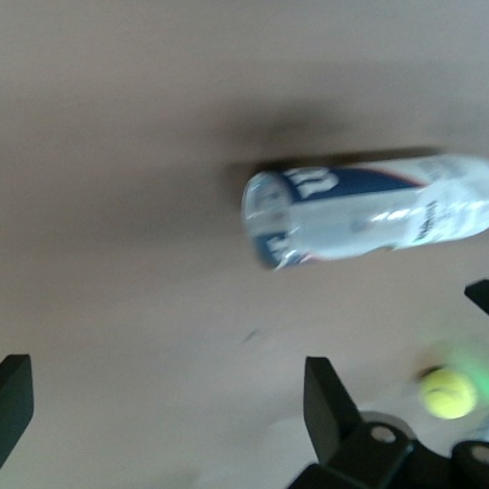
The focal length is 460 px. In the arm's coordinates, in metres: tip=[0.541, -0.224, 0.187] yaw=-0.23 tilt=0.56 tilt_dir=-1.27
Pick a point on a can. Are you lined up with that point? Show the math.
Can: at (372, 209)
Where the gripper would land: (94, 154)
Error right in the picture ~ 0.190 m
Error up in the picture ~ -0.048 m
Picture right, in the arm's axes = (cos(yaw), sin(yaw)) = (cos(-0.23), sin(-0.23)) = (0.974, -0.228)
Picture up, in the arm's axes = (-sin(yaw), cos(yaw)) = (0.228, 0.974)
Move = error right * picture right + error up * picture up = 0.190 * (0.974, -0.228) + (-0.048) * (0.228, 0.974) = (0.174, -0.090) m
Target = tip + move = (0.541, -0.224) + (0.174, -0.090) = (0.715, -0.314) m
Length of the move = sqrt(0.174**2 + (-0.090)**2) = 0.196 m
Lined up (within 0.02 m)? 0.196 >= 0.02, so no
